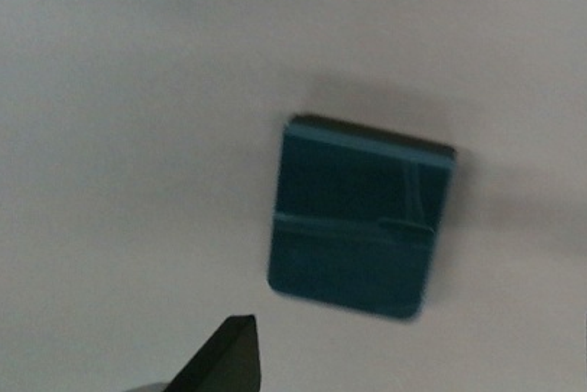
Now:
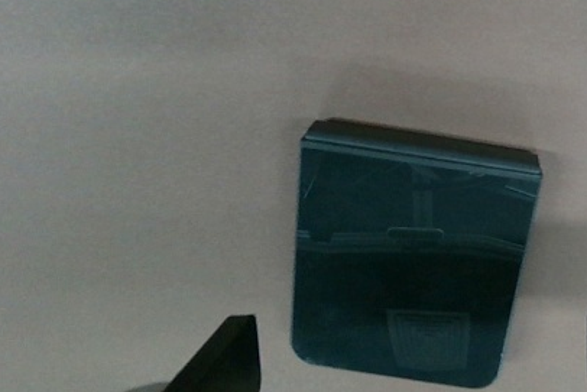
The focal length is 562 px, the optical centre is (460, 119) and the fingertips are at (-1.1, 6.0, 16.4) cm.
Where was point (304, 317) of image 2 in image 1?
[279, 263]
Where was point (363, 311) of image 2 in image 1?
[327, 260]
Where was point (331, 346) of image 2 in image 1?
[297, 283]
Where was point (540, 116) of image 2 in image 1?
[471, 121]
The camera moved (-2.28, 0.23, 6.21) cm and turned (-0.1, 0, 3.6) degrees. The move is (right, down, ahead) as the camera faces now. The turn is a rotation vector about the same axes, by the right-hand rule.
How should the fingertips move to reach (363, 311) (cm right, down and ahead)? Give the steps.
Same point in image 1: (327, 260)
Lens distortion: small
Without the rotation = (327, 260) rotated by (0.1, 0, -3.6) degrees = (336, 267)
Parallax in y = 267 - 311 = -44 px
Pixels from centre = 267 - 119 = 148 px
Depth = (focal length * move down - pixels from centre * move ahead) / parallax = (562 * 0.23 - 148 * 6.21) / (-44) = (129.26 - 919.08) / (-44) = -789.82 / (-44) = 18.0 cm
Right of the camera = (x - centre x) * depth / focal length = (363 - 460) * 18.0 / 562 = -3.1 cm
Down from the camera = (y - centre y) * depth / focal length = (311 - 119) * 18.0 / 562 = 6.1 cm
Offset = (right, down, depth) - fingertips = (-3.1, 6.1, 18.0) - (-1.1, 6.0, 16.4) = (-2.0, 0.1, 1.6) cm
Would the fingertips close on that exact spot? no
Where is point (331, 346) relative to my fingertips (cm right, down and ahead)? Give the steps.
Same point in image 1: (297, 283)
Lens distortion: small
Without the rotation = (297, 283) rotated by (0.1, 0, -3.6) degrees = (308, 292)
Parallax in y = 292 - 346 = -54 px
Pixels from centre = 292 - 119 = 173 px
Depth = (focal length * move down - pixels from centre * move ahead) / parallax = (562 * 0.23 - 173 * 6.21) / (-54) = (129.26 - 1074.33) / (-54) = -945.07 / (-54) = 17.5 cm
Right of the camera = (x - centre x) * depth / focal length = (331 - 460) * 17.5 / 562 = -4.0 cm
Down from the camera = (y - centre y) * depth / focal length = (346 - 119) * 17.5 / 562 = 7.1 cm
Offset = (right, down, depth) - fingertips = (-4.0, 7.1, 17.5) - (-1.1, 6.0, 16.4) = (-2.9, 1.1, 1.1) cm
Would the fingertips close on that exact spot? maybe
